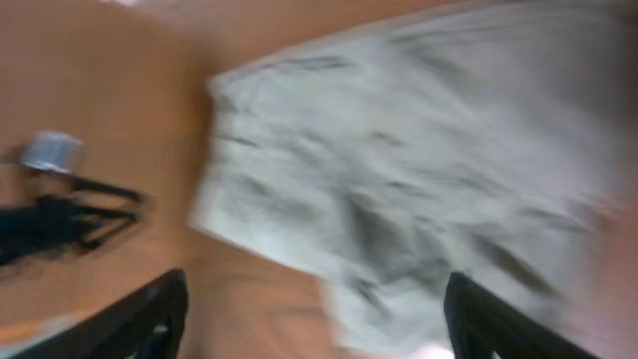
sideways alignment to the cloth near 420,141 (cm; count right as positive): 9
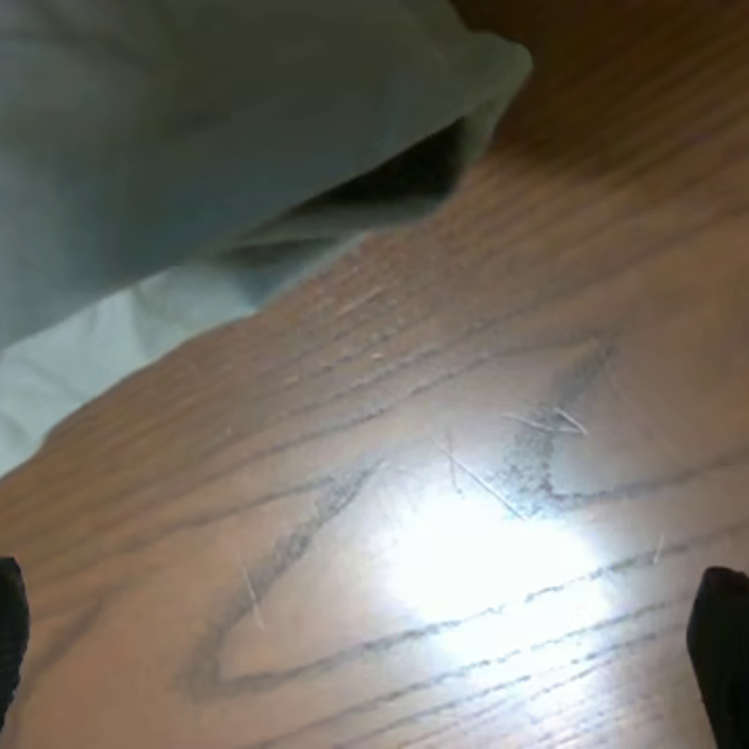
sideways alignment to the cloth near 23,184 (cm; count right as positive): -7
